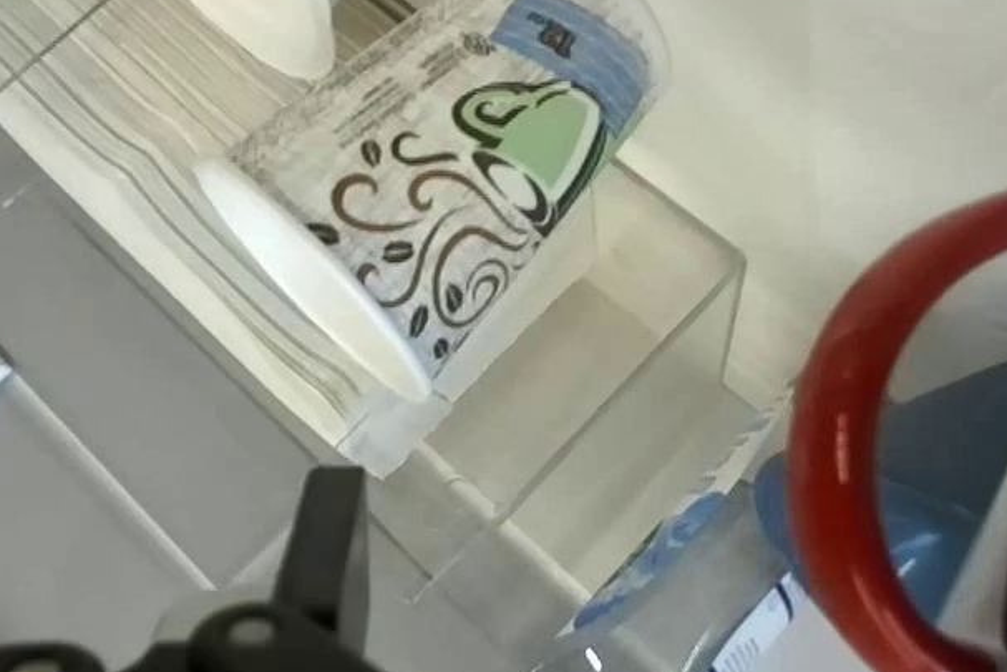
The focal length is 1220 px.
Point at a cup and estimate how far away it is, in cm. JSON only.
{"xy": [394, 194], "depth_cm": 30.2}
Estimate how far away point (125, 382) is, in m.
0.545
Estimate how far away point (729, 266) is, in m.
0.407
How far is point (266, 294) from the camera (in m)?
0.425
